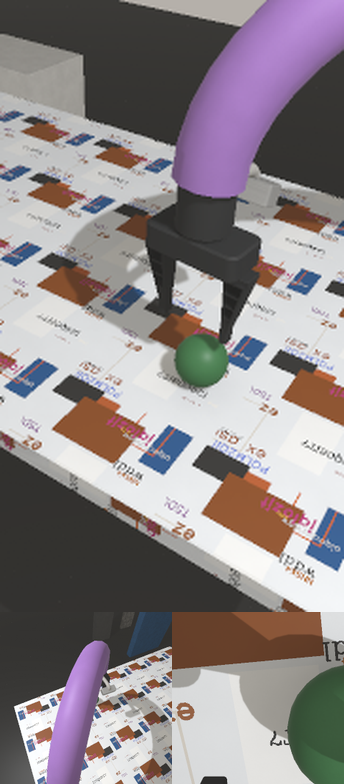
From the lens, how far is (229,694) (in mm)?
197

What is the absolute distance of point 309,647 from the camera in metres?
0.182

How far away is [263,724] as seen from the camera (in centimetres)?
20.1

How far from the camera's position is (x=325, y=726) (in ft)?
0.462
